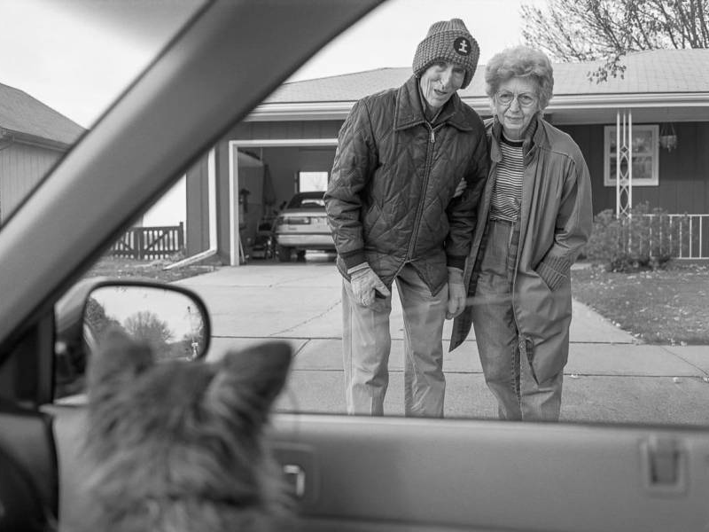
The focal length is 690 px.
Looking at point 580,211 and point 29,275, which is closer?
point 29,275

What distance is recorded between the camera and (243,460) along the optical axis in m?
0.89

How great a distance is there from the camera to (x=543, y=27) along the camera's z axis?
4090 mm

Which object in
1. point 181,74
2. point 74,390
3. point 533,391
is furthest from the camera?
point 533,391

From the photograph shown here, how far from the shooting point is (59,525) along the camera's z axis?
4.26ft

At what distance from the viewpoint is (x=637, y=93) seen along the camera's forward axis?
1128 centimetres

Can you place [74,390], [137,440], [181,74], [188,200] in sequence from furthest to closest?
[188,200] → [74,390] → [181,74] → [137,440]

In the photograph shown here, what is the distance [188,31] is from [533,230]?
1.96 metres

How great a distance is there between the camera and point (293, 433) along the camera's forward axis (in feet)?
4.44

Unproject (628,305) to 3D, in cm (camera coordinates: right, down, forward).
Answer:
(163, 23, 411)

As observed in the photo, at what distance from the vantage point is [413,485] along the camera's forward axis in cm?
131

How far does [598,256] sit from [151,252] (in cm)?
338

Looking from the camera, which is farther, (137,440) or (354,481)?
(354,481)

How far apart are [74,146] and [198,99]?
249 mm

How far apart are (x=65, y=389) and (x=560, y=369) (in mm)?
1959

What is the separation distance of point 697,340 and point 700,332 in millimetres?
78

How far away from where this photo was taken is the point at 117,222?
4.03 feet

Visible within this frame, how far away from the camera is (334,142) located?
3.42 m

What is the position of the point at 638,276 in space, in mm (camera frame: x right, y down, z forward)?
(2000, 72, 4862)

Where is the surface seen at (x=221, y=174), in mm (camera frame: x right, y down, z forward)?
(-475, -327, 2454)

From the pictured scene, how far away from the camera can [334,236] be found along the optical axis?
2.91 metres

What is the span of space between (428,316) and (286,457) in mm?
1717

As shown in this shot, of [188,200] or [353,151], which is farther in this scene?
[353,151]
